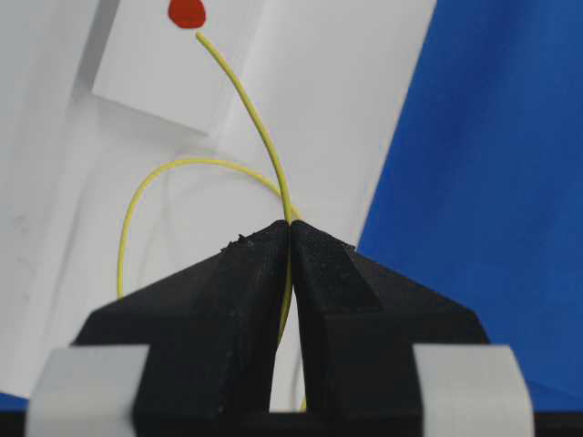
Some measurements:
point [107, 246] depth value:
277 millimetres
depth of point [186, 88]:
257 millimetres
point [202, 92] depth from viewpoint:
258 millimetres
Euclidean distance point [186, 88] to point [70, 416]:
211 millimetres
